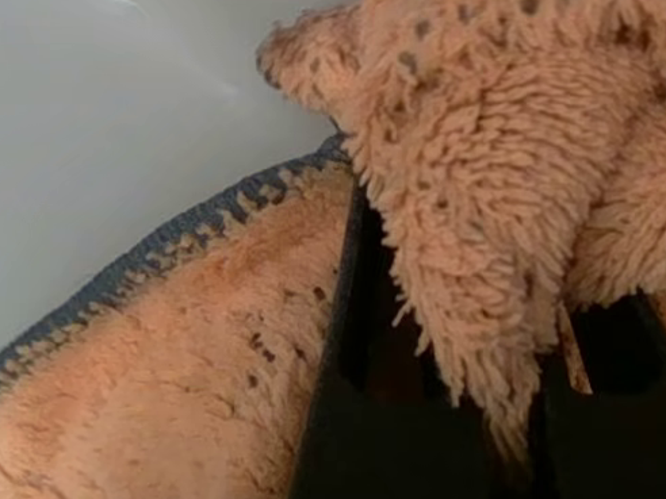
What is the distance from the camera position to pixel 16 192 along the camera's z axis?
186 millimetres

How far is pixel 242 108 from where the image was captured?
7.10 inches

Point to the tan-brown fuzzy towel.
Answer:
(613, 76)

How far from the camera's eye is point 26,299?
18.8 cm

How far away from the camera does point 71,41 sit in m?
0.18

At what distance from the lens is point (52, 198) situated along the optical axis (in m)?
0.19

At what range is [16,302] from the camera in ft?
0.62

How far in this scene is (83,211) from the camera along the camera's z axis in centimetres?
18.7

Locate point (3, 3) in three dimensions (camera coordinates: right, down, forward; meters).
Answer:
(-0.065, -0.049, 0.174)

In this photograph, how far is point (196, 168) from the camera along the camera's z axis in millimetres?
184
